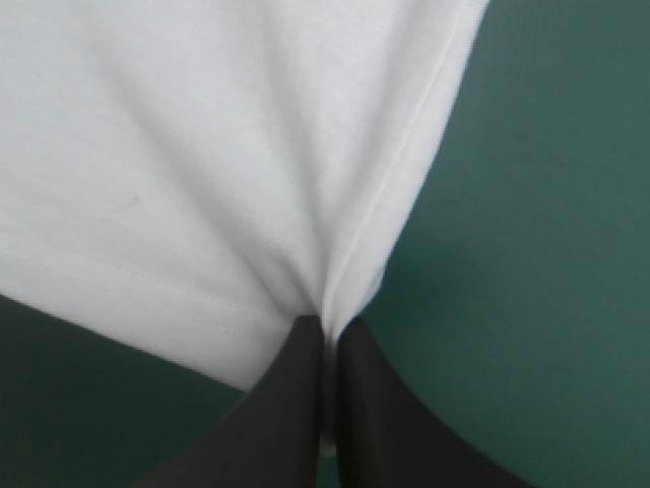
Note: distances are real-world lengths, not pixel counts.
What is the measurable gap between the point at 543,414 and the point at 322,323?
5.23 inches

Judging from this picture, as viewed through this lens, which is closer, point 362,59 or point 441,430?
point 441,430

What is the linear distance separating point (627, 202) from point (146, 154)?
0.19 meters

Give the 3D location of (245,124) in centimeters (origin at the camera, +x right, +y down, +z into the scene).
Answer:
(-3.0, -3.6, 18.9)

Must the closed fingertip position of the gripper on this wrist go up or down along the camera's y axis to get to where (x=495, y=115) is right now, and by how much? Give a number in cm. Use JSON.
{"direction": "up", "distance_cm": 7.3}

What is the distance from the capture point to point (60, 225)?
19.0 centimetres

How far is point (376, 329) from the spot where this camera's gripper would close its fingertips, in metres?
0.09

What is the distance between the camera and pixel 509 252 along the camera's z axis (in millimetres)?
199

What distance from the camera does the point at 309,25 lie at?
190 mm

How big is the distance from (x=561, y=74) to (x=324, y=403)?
15.9 centimetres

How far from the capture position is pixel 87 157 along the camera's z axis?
193mm

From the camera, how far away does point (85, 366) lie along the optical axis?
0.21 meters

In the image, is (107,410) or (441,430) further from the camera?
(107,410)

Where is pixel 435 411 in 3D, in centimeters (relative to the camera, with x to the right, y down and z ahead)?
(4.5, 7.7, 20.3)

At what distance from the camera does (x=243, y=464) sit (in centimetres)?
6.3

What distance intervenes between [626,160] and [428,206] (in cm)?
7.7

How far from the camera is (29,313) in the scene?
21.1 centimetres

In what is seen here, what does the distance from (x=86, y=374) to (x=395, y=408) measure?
6.88 inches

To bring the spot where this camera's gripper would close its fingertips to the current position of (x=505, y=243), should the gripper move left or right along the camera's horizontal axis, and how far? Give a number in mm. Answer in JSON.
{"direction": "right", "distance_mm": 70}

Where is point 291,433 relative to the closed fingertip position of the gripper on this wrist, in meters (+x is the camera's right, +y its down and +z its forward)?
(-0.006, -0.002, -0.050)

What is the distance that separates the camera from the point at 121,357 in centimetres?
21.0

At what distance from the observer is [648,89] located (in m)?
0.19

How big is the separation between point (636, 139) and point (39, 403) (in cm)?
26.3

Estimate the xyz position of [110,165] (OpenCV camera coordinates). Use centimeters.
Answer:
(-8.1, -2.1, 19.3)
